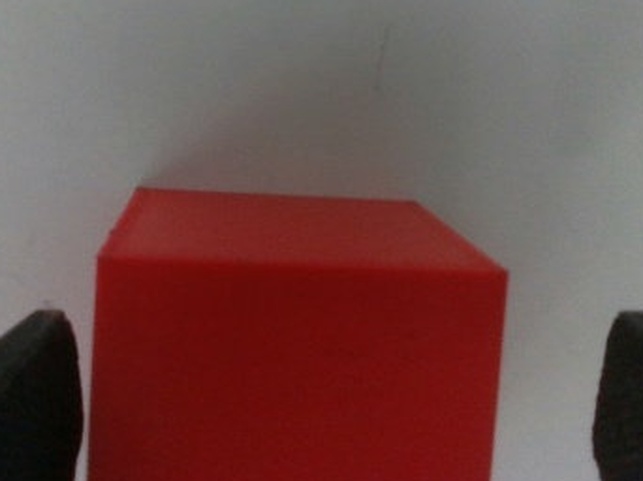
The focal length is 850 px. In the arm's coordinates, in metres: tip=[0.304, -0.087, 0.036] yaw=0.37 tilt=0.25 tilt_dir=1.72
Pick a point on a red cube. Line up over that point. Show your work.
Red cube: pixel (297, 342)
Going straight down, the gripper lands at: (341, 378)
Error right in the picture ≈ -0.007 m
Error up in the picture ≈ 0.011 m
Picture right, in the arm's axes = (cos(yaw), sin(yaw)) = (cos(0.37), sin(0.37)) = (0.932, 0.362)
Picture up, in the arm's axes = (-sin(yaw), cos(yaw)) = (-0.362, 0.932)
Move = error right × picture right + error up × picture up = -0.007 × (0.932, 0.362) + 0.011 × (-0.362, 0.932) = (-0.011, 0.008) m
Target = tip + move = (0.304, -0.087) + (-0.011, 0.008) = (0.293, -0.079) m
Distance to move = √((-0.011)² + 0.008²) = 0.014 m
Lined up before moving (within 0.02 m)? 0.014 < 0.02, so yes
